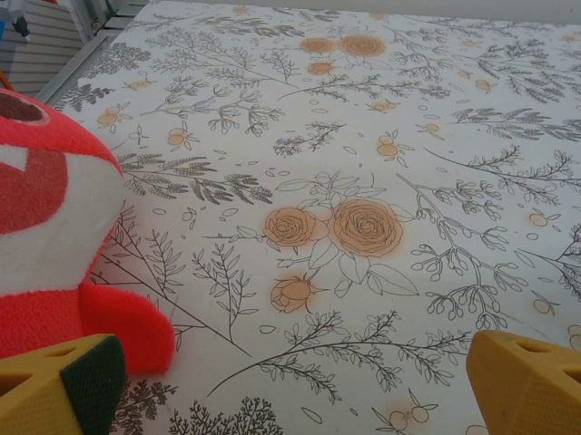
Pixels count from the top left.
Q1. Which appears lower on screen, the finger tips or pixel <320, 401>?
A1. Pixel <320, 401> is lower in the image.

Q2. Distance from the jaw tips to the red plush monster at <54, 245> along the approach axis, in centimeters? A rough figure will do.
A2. Roughly 4 cm.

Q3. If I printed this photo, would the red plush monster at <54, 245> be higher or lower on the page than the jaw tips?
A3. The red plush monster at <54, 245> is higher in the photo.

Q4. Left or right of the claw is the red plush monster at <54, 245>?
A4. Confirmed: left.

